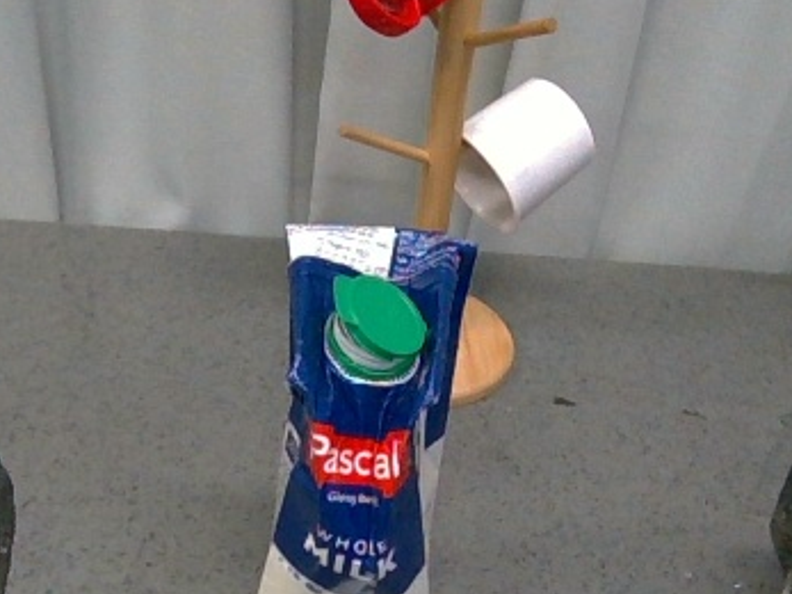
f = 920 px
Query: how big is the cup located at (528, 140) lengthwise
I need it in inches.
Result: 3.6 inches.
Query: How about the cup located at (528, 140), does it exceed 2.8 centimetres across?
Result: Yep.
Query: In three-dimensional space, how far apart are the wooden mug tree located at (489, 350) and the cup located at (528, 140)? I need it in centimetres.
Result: 14.1 centimetres.
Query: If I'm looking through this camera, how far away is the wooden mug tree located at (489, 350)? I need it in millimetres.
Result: 587 millimetres.
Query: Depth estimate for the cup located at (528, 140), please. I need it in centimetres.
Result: 51.4 centimetres.
